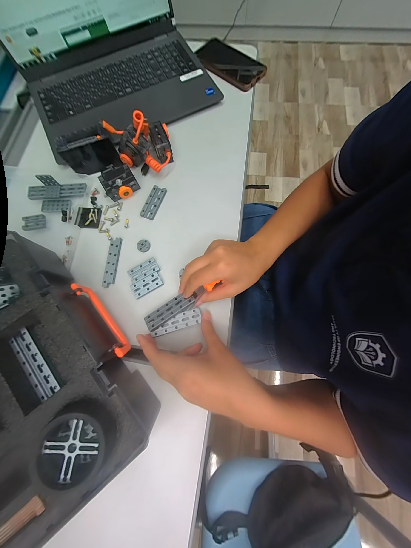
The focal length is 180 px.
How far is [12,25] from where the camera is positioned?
335 millimetres

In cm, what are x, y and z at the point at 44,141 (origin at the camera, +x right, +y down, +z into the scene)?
(-31.7, -26.3, 35.1)

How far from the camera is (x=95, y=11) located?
356 millimetres

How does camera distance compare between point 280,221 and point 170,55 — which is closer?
point 280,221

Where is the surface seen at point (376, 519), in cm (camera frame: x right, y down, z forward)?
(33.7, 48.3, 34.9)

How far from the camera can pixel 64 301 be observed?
0.739ft

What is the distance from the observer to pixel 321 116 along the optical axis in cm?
115.0

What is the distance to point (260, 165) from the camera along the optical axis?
1.049 meters

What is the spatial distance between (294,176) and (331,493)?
1.266 metres

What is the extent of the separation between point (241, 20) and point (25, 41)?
5.222ft

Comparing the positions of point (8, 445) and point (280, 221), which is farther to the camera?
point (280, 221)

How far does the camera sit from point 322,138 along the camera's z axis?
1093 millimetres

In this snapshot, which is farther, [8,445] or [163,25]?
[163,25]

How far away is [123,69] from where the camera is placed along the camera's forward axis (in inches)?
15.14

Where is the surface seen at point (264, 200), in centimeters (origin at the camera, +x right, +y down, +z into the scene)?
(33.9, -42.5, 102.2)

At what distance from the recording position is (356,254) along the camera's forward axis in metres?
0.217

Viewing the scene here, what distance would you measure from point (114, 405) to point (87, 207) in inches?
12.36

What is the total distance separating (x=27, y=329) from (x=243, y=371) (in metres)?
0.277

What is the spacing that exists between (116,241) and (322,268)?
332 mm

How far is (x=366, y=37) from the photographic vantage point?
124.9 centimetres

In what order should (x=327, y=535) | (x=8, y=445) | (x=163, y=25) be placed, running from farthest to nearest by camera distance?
(x=163, y=25)
(x=327, y=535)
(x=8, y=445)

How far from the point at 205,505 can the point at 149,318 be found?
0.547 metres

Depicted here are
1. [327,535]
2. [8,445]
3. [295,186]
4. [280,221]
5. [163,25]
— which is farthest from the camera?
[295,186]
